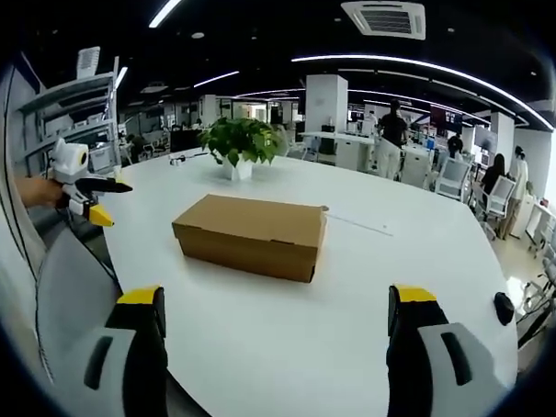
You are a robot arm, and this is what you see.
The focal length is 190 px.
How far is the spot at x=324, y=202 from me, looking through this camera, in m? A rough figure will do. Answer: The camera is 0.68 m from the spot at x=324, y=202.
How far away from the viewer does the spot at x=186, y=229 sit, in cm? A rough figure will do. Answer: 36 cm from the camera.
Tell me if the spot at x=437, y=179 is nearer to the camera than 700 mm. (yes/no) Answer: No.
